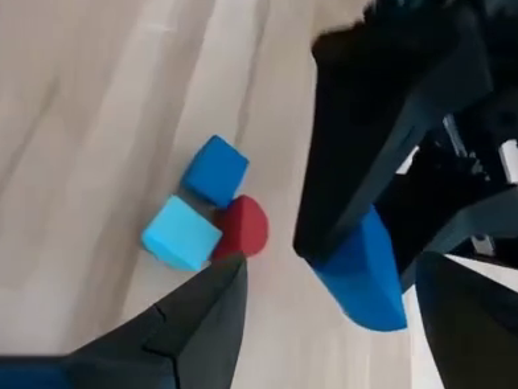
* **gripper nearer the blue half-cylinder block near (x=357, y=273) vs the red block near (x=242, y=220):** blue half-cylinder block
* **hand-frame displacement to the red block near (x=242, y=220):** left by 3.7 cm, down by 4.8 cm, forward by 13.6 cm
